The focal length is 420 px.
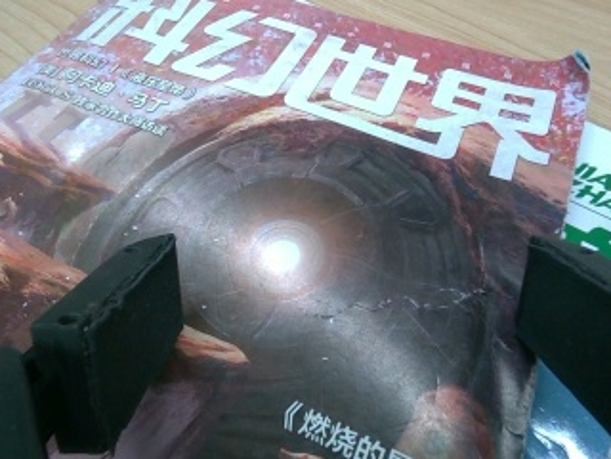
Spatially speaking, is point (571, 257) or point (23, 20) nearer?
point (571, 257)

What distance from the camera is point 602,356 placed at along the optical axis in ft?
0.216

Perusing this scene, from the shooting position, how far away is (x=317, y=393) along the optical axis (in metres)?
0.093

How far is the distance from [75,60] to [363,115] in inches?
4.24

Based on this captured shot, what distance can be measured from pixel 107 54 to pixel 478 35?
0.158 m

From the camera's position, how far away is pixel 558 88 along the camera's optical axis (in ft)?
0.438

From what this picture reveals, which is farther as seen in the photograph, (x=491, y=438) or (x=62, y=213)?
(x=62, y=213)

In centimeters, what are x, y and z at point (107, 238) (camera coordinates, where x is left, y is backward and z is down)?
(5.2, -11.0, 0.2)

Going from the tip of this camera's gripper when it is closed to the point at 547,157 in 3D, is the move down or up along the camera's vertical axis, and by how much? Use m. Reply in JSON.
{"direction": "up", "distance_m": 0.030}

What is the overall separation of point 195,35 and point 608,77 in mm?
171

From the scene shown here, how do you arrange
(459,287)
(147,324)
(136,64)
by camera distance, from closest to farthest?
1. (147,324)
2. (459,287)
3. (136,64)

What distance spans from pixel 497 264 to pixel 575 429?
0.040m

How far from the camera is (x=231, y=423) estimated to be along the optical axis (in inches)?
3.17

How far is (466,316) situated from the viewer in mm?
99

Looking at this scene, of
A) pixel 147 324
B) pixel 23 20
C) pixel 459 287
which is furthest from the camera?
pixel 23 20

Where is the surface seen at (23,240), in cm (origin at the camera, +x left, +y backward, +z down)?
(7.8, -11.5, 0.3)

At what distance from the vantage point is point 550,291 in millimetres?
78

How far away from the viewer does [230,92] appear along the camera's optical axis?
0.453 ft

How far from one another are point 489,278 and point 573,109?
67 mm

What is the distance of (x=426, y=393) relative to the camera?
0.092 meters

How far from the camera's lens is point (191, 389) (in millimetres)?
84

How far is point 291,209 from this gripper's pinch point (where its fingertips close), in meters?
0.021

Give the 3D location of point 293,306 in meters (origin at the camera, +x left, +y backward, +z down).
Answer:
(0.003, -0.099, 0.019)

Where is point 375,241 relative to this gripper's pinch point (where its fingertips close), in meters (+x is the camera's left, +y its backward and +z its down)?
(-0.008, 0.002, -0.005)

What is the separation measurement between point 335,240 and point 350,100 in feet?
0.168

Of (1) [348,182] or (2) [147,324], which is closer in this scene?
(2) [147,324]

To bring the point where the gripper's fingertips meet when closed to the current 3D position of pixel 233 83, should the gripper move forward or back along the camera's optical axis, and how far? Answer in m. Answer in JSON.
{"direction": "forward", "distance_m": 0.029}
